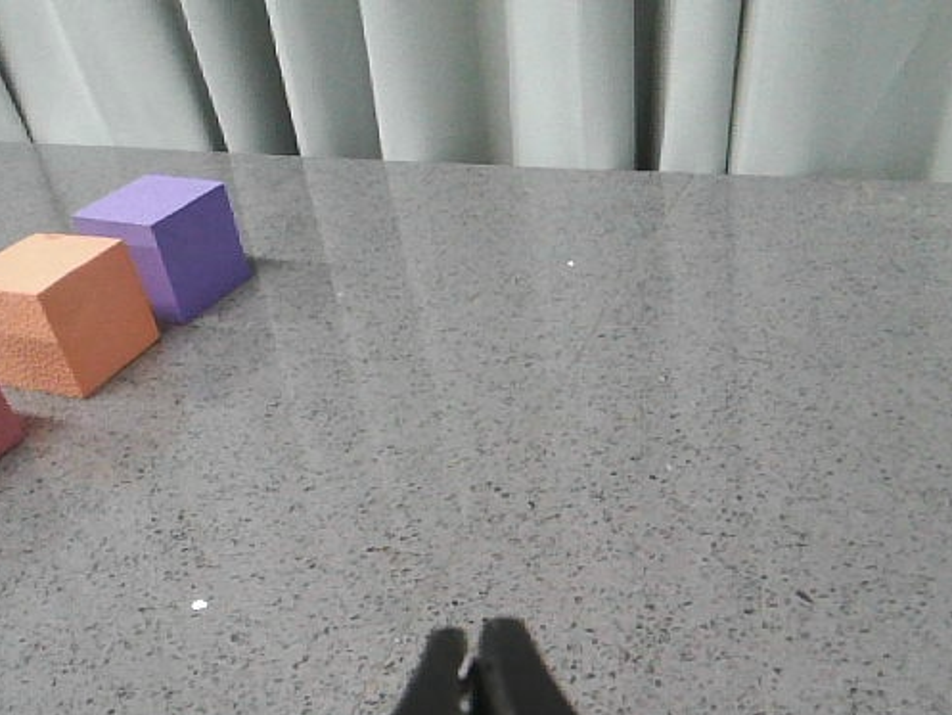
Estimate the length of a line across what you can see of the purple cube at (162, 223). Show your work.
Real size ≈ 8.2 cm
Edges: (131, 182), (218, 298)
Apparent size = √((218 - 131)² + (298 - 182)²) = 145 px
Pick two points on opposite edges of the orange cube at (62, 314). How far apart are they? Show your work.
Real size ≈ 8.7 cm
Edges: (25, 240), (99, 388)
Apparent size = √((99 - 25)² + (388 - 240)²) = 165 px
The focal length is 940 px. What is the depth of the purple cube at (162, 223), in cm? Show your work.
Distance = focal length × real size / apparent size = 940 × 8.2 / 145 = 53.2 cm
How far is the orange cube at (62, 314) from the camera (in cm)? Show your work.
Distance = focal length × real size / apparent size = 940 × 8.7 / 165 = 49.6 cm
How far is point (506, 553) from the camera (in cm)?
34.9
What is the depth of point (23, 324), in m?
0.457
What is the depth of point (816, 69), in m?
0.553
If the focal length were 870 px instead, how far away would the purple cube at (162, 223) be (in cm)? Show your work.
Distance = focal length × real size / apparent size = 870 × 8.2 / 145 = 49.2 cm
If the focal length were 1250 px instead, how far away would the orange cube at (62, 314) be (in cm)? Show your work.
Distance = focal length × real size / apparent size = 1250 × 8.7 / 165 = 65.9 cm
